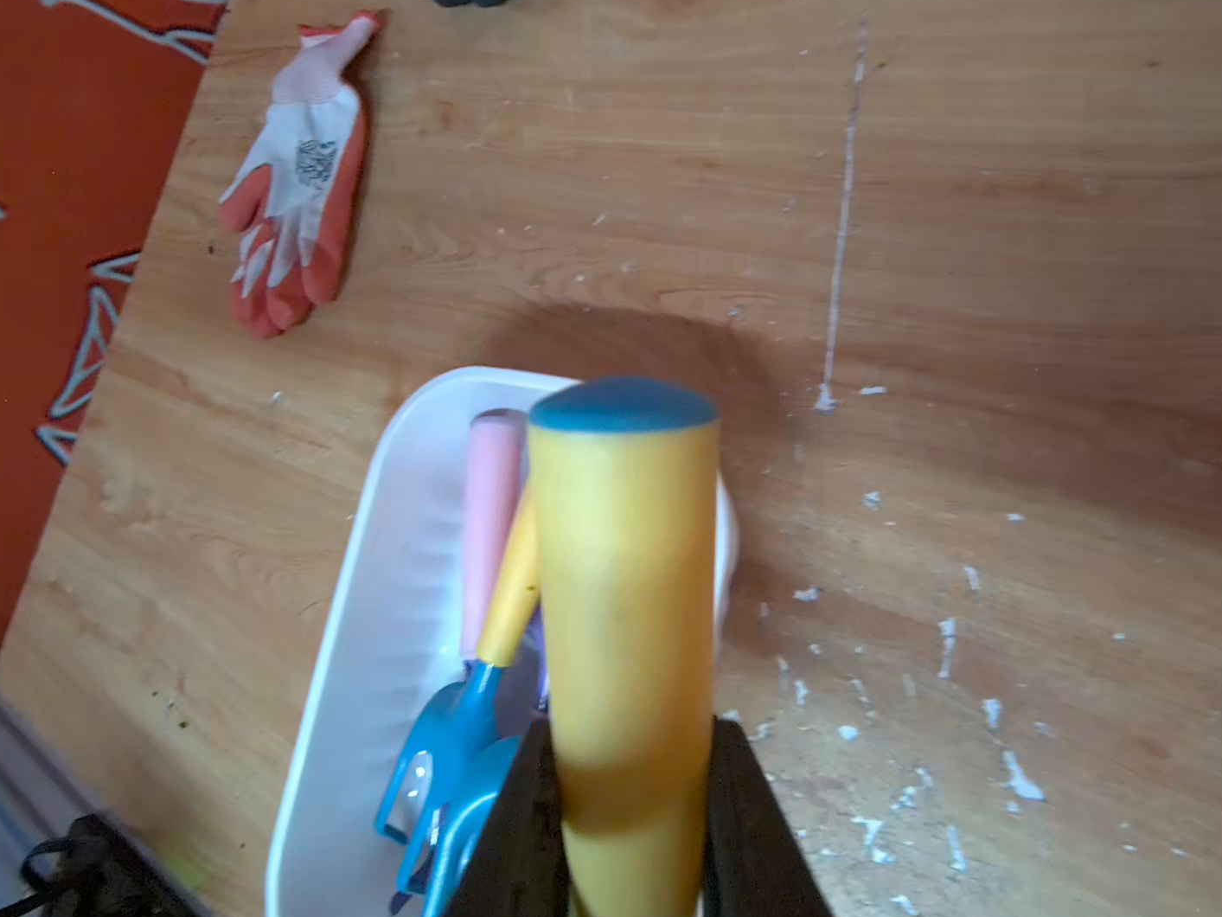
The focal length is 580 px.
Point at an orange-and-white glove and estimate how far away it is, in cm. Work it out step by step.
Position in the image: (284, 205)
Edges: (262, 338), (319, 28)
Size in pixels = √((319 − 262)² + (338 − 28)²) = 315 px
True size ≈ 21.2 cm
Depth = focal length × true size ÷ size in pixels = 580 × 21.2 ÷ 315 = 39.0 cm
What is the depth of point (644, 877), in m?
0.067
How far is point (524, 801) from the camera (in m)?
0.065
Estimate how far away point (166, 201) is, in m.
0.478
